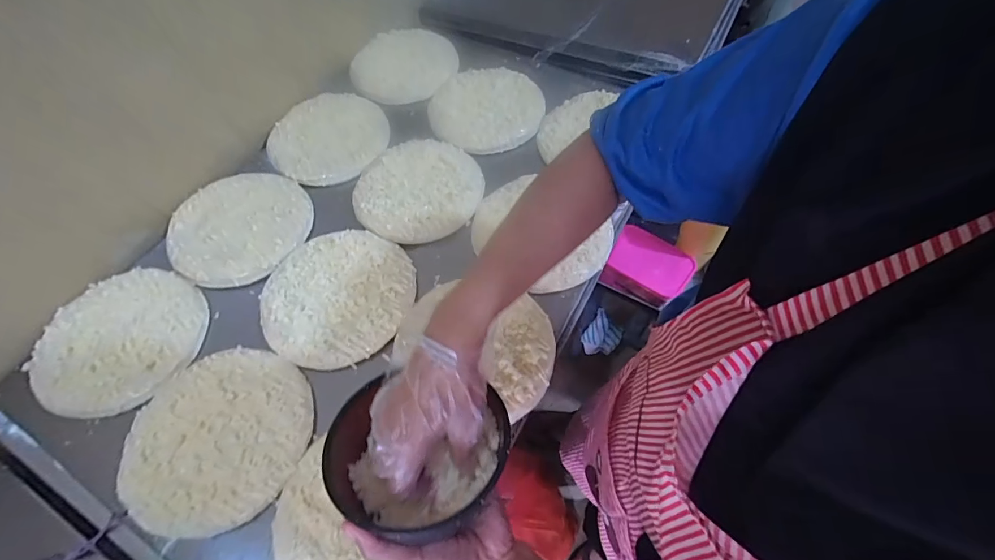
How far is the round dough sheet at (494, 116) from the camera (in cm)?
74.8
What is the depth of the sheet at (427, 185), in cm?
67.2
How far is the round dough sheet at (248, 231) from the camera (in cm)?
65.6
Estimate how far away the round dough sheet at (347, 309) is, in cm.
58.1
